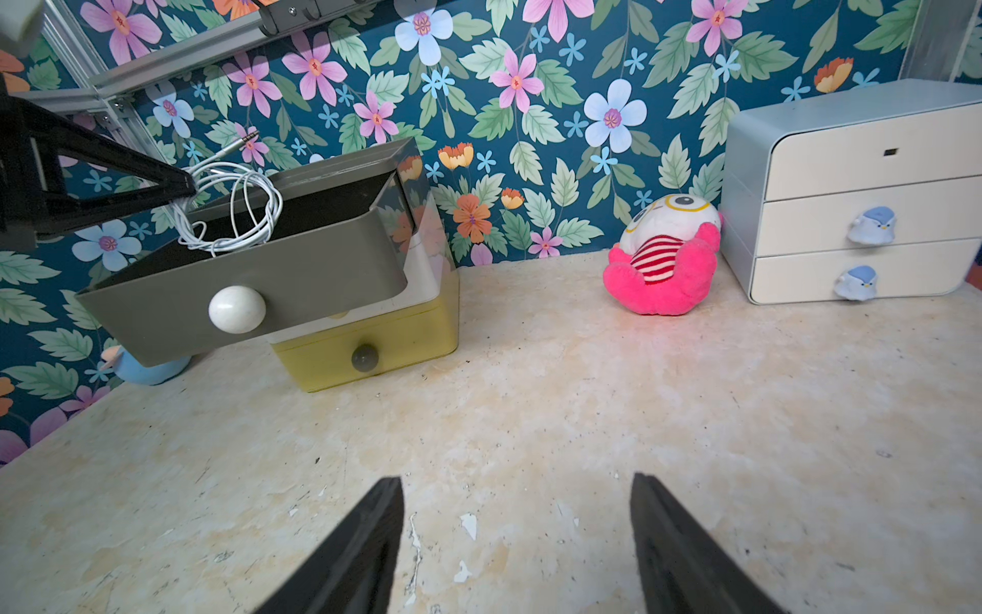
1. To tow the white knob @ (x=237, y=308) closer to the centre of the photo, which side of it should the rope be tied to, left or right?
Right
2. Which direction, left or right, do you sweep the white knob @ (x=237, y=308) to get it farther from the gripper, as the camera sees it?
Left
